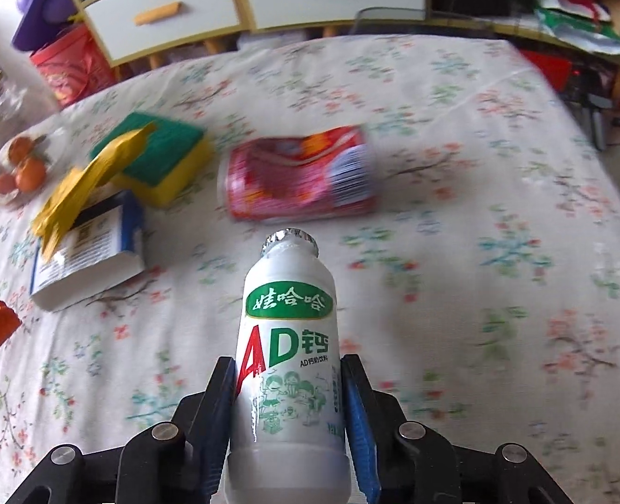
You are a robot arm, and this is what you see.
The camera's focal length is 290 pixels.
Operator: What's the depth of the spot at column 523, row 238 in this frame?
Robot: Approximately 165 millimeters
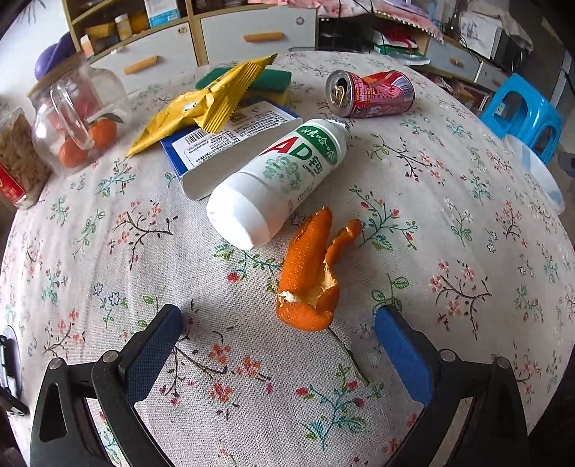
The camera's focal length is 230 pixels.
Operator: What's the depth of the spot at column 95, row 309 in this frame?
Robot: Approximately 102 millimeters
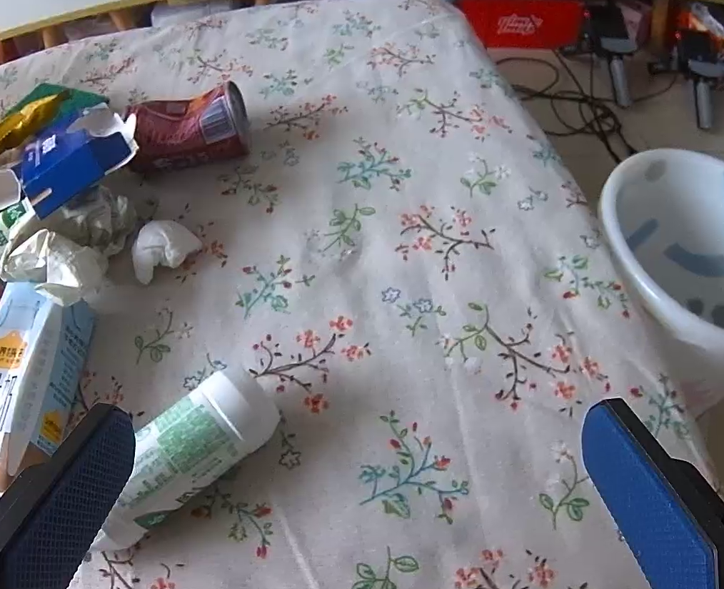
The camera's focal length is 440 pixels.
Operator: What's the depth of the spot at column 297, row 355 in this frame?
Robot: Approximately 249 millimeters
